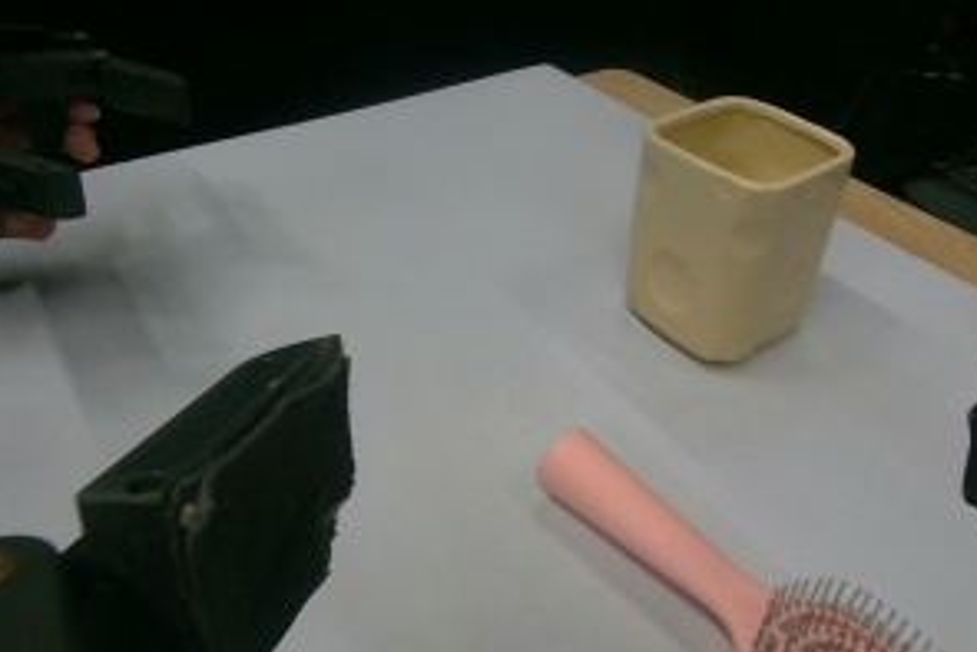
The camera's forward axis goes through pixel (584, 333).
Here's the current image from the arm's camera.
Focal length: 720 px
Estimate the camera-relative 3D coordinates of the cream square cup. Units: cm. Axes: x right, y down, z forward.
(8.0, -5.2, 31.3)
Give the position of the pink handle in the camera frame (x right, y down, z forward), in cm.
(0.1, 5.9, 28.7)
